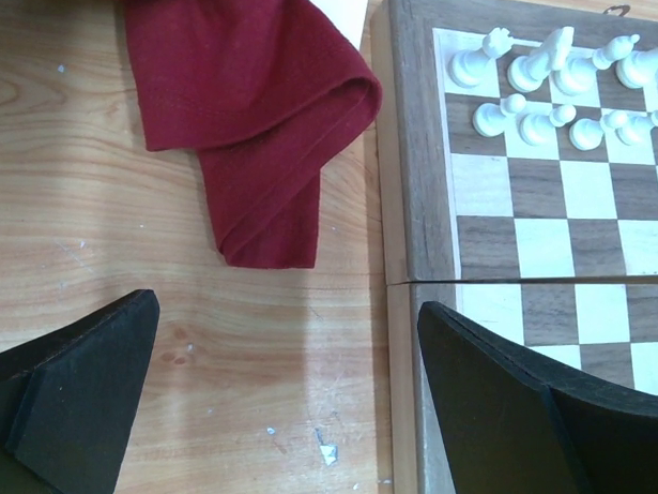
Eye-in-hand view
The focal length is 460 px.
Input: From the spot at pixel [499, 83], how far is the spot at pixel [651, 101]? Measure in inches. A rough figure will do. Say it as you would aloud.
Output: Four inches
Input: Say the depth of the spot at pixel [30, 449]. Measure in inches. A rough figure will do. Say it as you would aloud.
Output: Three inches
Input: I'd like the distance from the camera to the spot at pixel [94, 220]. Measure in inches. A rough figure will do. Say it as you would aloud.
Output: Seven inches
Input: How far from the camera would you say the spot at pixel [651, 101] is? Measure in inches. A rough figure will do. Say it as you would aloud.
Output: Ten inches
Input: Which is at a greater distance from the camera, the spot at pixel [499, 83] or the spot at pixel [167, 192]?
Output: The spot at pixel [499, 83]
Input: In this photo, does the spot at pixel [554, 432] lie less than 7.5 inches from the point the shot was taken from? Yes or no?
Output: Yes
Input: how far is the spot at pixel [167, 192] from the spot at pixel [30, 449] in real life
Measure in inches. A rough figure will do. Say it as you would aloud.
Output: Six inches
